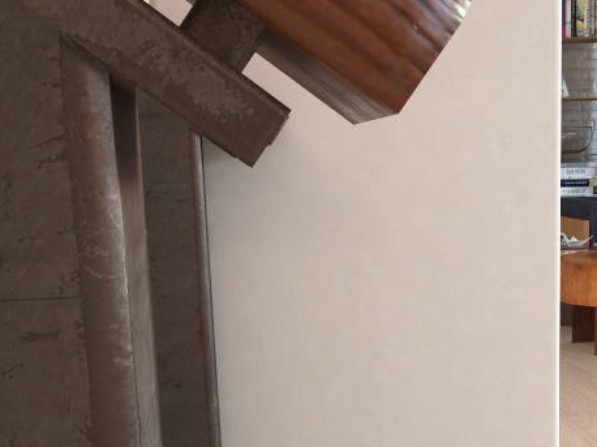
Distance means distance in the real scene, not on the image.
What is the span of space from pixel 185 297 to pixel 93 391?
0.90 metres

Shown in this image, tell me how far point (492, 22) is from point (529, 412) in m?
0.44

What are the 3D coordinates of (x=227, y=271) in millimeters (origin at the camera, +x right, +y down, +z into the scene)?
(-79, 55, 1287)

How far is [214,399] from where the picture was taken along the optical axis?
120cm

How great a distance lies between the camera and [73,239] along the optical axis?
0.96ft

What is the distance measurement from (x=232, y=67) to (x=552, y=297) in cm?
107

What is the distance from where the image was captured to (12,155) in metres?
0.29

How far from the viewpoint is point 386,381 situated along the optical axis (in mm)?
1304

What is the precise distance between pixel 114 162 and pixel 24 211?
26 mm

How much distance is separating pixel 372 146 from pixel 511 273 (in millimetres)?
215

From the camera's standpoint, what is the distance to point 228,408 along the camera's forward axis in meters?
1.30

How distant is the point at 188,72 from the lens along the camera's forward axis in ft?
0.96

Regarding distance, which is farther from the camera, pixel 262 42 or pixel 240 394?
pixel 240 394

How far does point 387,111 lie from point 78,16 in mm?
79

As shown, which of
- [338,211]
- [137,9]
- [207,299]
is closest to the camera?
[137,9]

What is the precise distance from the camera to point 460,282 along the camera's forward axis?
1303 millimetres

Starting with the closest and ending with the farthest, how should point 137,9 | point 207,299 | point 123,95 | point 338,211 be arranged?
1. point 137,9
2. point 123,95
3. point 207,299
4. point 338,211

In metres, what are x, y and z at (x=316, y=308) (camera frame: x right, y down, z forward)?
(0.02, 0.10, 1.30)

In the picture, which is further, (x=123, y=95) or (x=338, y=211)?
(x=338, y=211)

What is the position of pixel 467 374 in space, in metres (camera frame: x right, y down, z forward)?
(0.20, 0.18, 1.31)

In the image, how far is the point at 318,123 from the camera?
4.21 ft

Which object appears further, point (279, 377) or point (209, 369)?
point (279, 377)

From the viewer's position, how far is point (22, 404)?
294mm
